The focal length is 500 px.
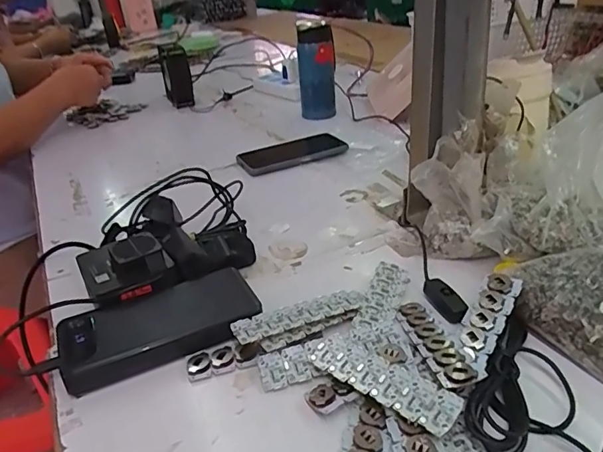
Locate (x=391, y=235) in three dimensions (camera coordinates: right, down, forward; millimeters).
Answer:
(97, 10, 536)

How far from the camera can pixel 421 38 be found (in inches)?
19.50

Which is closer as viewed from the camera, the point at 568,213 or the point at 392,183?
the point at 568,213

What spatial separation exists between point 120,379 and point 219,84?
88.1cm

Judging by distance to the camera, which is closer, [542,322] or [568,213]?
[542,322]

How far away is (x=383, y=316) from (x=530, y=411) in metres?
0.127

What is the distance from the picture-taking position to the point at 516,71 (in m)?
0.538

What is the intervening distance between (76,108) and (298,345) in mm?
894

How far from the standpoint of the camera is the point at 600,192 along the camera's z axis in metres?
0.415

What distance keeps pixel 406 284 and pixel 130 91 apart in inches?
40.62

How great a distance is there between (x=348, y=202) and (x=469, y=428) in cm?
36.0

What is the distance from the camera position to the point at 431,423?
0.299 meters

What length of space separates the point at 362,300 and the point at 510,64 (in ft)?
1.044

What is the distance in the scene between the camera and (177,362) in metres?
0.385

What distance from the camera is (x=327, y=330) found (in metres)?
0.391

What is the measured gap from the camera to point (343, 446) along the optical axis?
0.307 meters

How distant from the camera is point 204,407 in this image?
345mm

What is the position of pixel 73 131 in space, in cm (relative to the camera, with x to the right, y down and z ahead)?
(-46.3, -19.2, 100.7)

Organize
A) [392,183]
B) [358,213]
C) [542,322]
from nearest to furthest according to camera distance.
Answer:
1. [542,322]
2. [358,213]
3. [392,183]

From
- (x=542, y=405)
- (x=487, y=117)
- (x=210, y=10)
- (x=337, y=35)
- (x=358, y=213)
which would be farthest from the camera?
(x=210, y=10)

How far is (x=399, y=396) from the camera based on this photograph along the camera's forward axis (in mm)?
318

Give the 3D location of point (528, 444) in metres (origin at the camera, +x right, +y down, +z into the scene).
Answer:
(0.138, 0.133, 0.301)

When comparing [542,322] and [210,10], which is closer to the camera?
[542,322]
